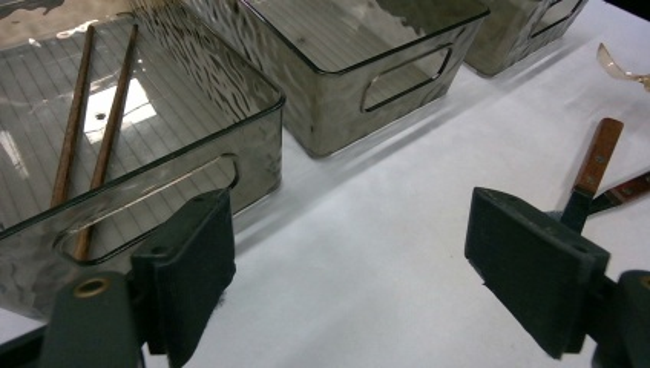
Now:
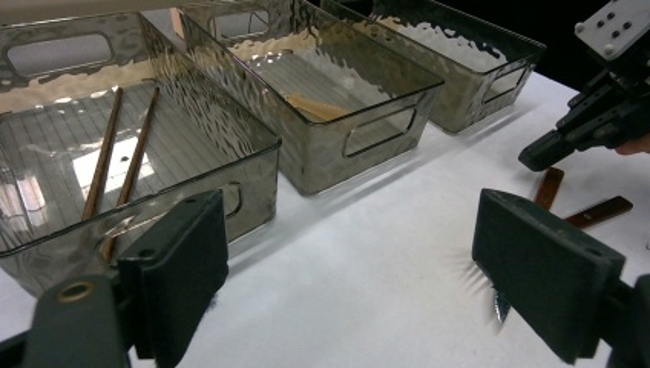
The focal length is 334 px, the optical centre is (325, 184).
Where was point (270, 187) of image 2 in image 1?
[274, 153]
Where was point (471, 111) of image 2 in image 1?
[515, 47]
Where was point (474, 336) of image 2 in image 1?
[513, 327]
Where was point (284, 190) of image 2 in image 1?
[290, 152]
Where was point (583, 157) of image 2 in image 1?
[647, 102]
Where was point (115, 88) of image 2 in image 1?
[85, 26]
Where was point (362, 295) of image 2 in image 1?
[383, 279]
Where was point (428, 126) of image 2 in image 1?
[461, 69]
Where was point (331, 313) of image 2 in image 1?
[348, 302]
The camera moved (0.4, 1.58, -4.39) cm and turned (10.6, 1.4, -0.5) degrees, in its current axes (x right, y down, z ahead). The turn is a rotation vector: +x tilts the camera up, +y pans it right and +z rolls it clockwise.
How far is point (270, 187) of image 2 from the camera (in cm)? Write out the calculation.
Match in image 1: (274, 153)
Lens distortion: small
With the camera's turn undone = (274, 153) rotated by (-10.6, -1.4, 0.5) degrees = (266, 214)
Disparity in y = 214 - 187 = 27 px
Pixels from centre = 214 - 184 = 30 px
Depth = (focal length * move down - pixels from centre * move ahead) / disparity = (334 * 1.58 - 30 * (-4.39)) / 27 = (527.72 - (-131.7)) / 27 = 659.42 / 27 = 24.4 cm
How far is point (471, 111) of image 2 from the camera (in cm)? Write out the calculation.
Match in image 1: (515, 47)
Lens distortion: small
With the camera's turn undone = (515, 47) rotated by (-10.6, -1.4, 0.5) degrees = (495, 118)
Disparity in x = 495 - 471 = 24 px
Pixels from centre = 495 - 325 = 170 px
Depth = (focal length * move right - pixels from centre * move ahead) / disparity = (334 * 0.4 - 170 * (-4.39)) / 24 = (133.6 - (-746.3)) / 24 = 879.9 / 24 = 36.7 cm
